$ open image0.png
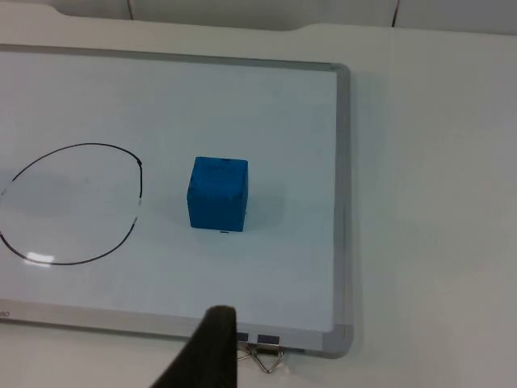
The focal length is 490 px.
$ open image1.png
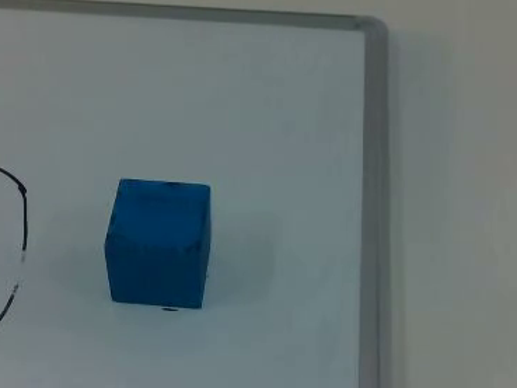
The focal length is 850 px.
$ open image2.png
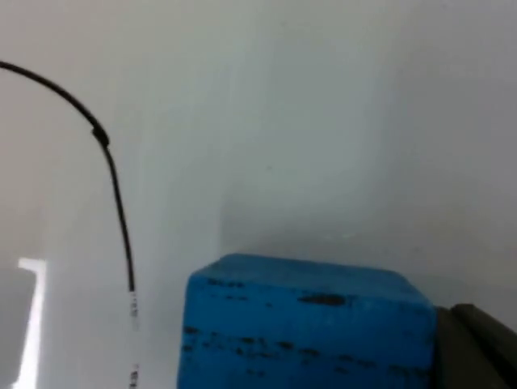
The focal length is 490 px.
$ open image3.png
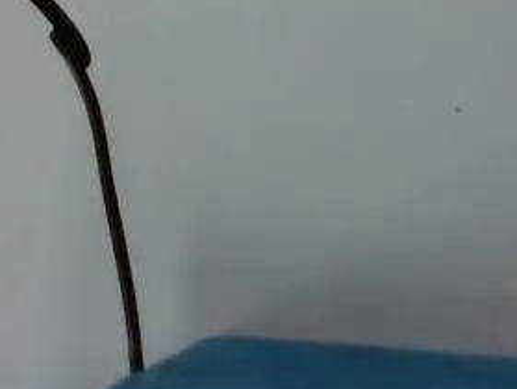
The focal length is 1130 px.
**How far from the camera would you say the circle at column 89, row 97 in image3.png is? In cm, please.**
Measured from the camera, the circle at column 89, row 97 in image3.png is 16.3 cm away.

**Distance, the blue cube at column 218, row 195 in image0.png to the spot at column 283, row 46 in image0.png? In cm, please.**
The distance separating the blue cube at column 218, row 195 in image0.png and the spot at column 283, row 46 in image0.png is roughly 33.5 cm.

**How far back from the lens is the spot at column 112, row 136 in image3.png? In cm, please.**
The spot at column 112, row 136 in image3.png sits 16.3 cm from the camera.

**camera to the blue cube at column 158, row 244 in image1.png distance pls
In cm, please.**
The blue cube at column 158, row 244 in image1.png lies at roughly 42.4 cm from the camera.

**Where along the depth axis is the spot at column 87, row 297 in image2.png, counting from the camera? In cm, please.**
The spot at column 87, row 297 in image2.png is at a depth of 16.2 cm.

